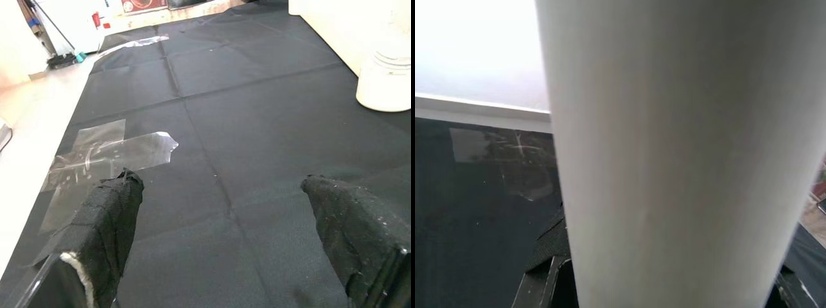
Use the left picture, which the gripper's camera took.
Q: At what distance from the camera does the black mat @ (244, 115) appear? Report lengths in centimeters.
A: 29.8 centimeters, roughly.
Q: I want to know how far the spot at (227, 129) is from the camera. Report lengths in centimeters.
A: Depth: 28.1 centimeters.
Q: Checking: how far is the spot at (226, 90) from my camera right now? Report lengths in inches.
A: Approximately 13.9 inches.
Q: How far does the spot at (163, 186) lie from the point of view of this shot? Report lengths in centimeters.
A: About 23.0 centimeters from the camera.
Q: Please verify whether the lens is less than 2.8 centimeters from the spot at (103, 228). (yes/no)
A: no
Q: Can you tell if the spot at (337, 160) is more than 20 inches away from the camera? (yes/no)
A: no
